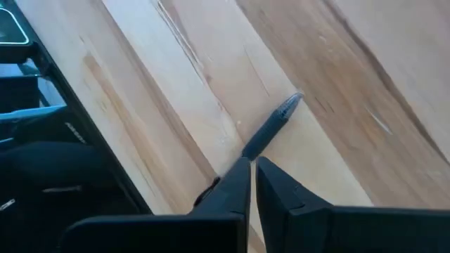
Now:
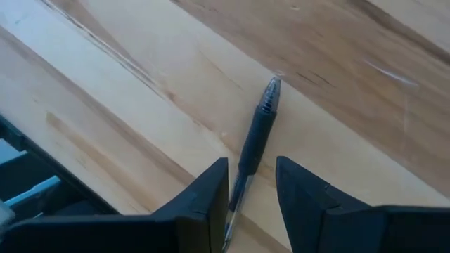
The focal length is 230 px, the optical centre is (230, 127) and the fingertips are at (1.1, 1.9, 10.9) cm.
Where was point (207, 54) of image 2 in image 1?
[252, 59]
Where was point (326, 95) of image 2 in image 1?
[329, 119]
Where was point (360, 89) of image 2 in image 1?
[354, 124]
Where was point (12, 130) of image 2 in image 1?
[45, 55]
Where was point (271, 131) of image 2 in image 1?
[278, 133]
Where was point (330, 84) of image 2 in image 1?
[334, 113]
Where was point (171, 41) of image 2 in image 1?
[227, 37]
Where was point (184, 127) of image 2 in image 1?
[208, 106]
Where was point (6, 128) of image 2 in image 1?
[40, 52]
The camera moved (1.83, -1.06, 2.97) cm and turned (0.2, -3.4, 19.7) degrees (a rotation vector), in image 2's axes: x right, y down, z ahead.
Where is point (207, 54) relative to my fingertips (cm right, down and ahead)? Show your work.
In image 1: (252, 59)
Lens distortion: small
Without the rotation = (252, 59) rotated by (-0.2, 3.4, -19.7) degrees = (241, 54)
Shift in x = 241 - 207 = 34 px
Pixels from centre = 241 - 230 = 11 px
Depth = (focal length · move right - pixels from centre · move ahead) / shift = (230 · 1.83 - 11 · 2.97) / 34 = (420.9 - 32.67) / 34 = 388.23 / 34 = 11.4 cm
Right of the camera = (x - centre x) · depth / focal length = (207 - 230) · 11.4 / 230 = -1.1 cm
Down from the camera = (y - centre y) · depth / focal length = (54 - 127) · 11.4 / 230 = -3.6 cm
From the fingertips = (right, down, depth) - fingertips = (-1.1, -3.6, 11.4) - (1.1, 1.9, 10.9) = (-2.2, -5.5, 0.5) cm
Is that point where the fingertips would close? no
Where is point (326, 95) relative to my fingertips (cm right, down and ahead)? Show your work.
In image 1: (329, 119)
Lens distortion: small, but the shift is too small to rely on once the turn is undone
Depth by eye ≈ 10.4 cm
Right of the camera = (x - centre x) · depth / focal length = (326 - 230) · 10.4 / 230 = 4.3 cm
Down from the camera = (y - centre y) · depth / focal length = (95 - 127) · 10.4 / 230 = -1.4 cm
From the fingertips = (right, down, depth) - fingertips = (4.3, -1.4, 10.4) - (1.1, 1.9, 10.9) = (3.2, -3.3, -0.5) cm
Is that point where the fingertips would close? no
